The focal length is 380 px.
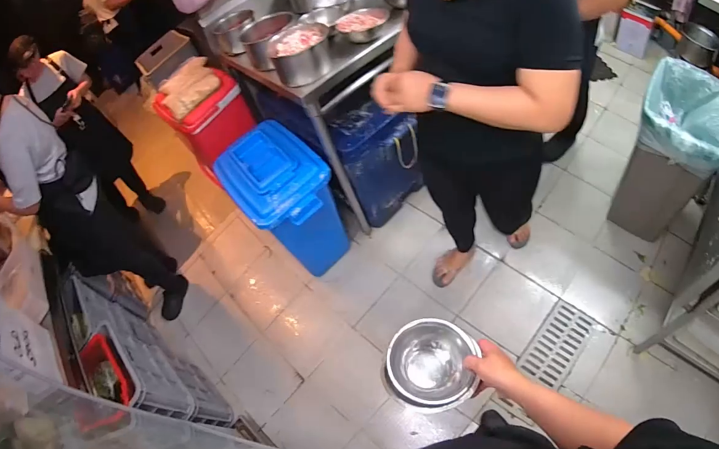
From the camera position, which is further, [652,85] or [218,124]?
[218,124]

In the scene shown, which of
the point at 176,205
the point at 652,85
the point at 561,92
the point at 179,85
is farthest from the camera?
the point at 176,205

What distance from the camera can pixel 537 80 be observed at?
0.580m

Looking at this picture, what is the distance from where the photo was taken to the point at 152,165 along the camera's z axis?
257.0cm

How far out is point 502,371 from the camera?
0.534 m

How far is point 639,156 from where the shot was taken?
1.130m

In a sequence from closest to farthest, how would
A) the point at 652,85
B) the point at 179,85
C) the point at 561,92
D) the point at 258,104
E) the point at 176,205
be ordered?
the point at 561,92 < the point at 652,85 < the point at 179,85 < the point at 258,104 < the point at 176,205

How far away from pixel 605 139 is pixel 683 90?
27.49 inches

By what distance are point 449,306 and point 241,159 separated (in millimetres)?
1008

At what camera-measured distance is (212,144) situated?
170.2 cm

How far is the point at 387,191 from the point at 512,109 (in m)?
1.023

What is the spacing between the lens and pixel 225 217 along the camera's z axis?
2177mm

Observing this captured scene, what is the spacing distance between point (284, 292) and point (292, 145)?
29.62 inches

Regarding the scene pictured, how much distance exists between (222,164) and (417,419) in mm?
1228

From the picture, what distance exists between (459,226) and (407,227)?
411 mm

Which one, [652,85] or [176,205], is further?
[176,205]

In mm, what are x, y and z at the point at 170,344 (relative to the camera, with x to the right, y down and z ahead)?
(-1003, 610, 1714)

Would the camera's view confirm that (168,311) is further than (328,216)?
Yes

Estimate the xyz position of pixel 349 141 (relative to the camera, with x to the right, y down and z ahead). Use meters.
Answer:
(-0.040, -0.295, 1.334)

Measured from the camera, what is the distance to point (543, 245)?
160.6cm

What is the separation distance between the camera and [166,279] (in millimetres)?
1935

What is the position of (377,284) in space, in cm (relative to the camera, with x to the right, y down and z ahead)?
(7.7, 26.5, 165.4)

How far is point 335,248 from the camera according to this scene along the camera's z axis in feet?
5.377
